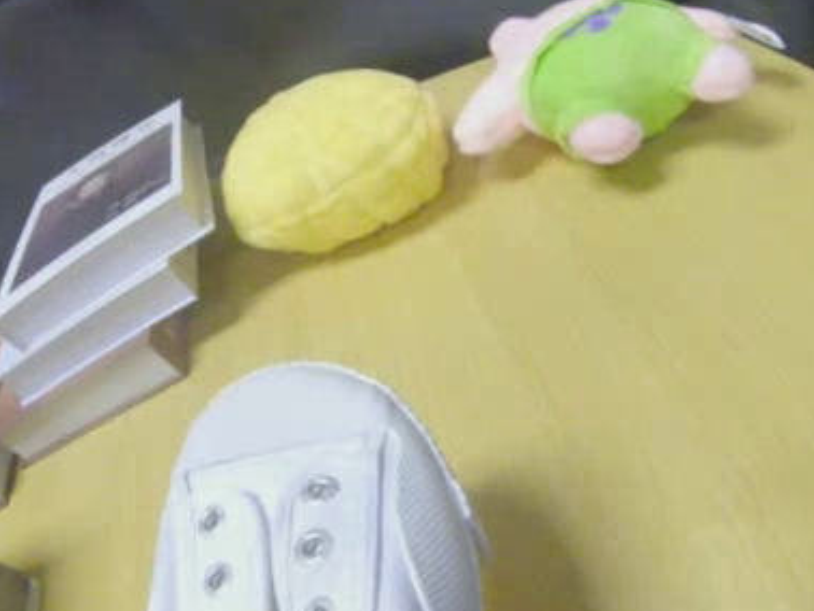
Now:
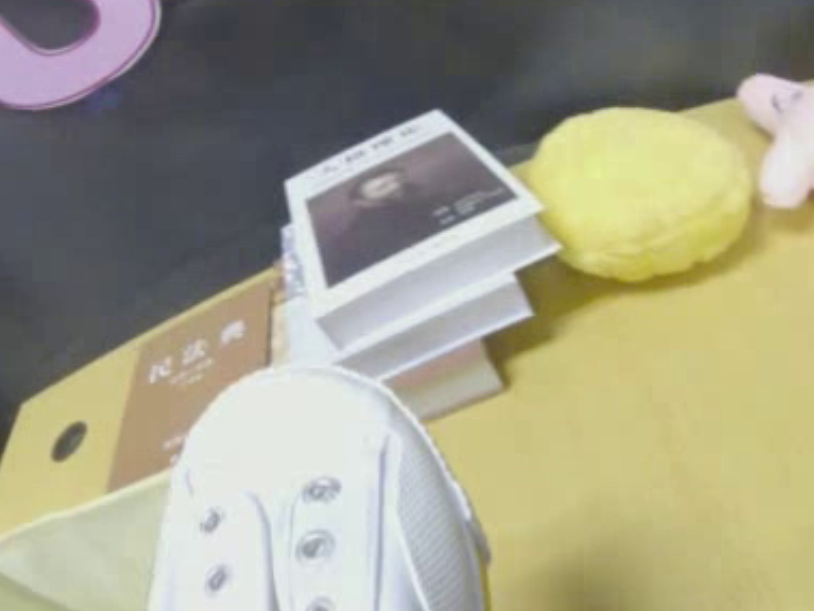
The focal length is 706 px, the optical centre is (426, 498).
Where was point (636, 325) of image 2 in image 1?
[312, 300]
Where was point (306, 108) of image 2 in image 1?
[89, 110]
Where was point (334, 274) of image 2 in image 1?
[20, 277]
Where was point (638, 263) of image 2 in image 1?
[306, 233]
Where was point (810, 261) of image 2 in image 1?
[514, 209]
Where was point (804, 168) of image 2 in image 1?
[503, 106]
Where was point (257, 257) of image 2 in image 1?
hidden
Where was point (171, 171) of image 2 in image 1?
out of view
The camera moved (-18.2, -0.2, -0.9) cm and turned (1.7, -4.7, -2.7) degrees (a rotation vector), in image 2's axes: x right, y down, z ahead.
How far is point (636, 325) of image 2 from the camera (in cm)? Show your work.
Match in image 1: (312, 300)
Lens distortion: too large to triangulate
Estimated depth: about 47.3 cm
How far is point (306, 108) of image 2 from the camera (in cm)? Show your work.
Match in image 1: (89, 110)
Lens distortion: too large to triangulate
Estimated depth: about 70.5 cm
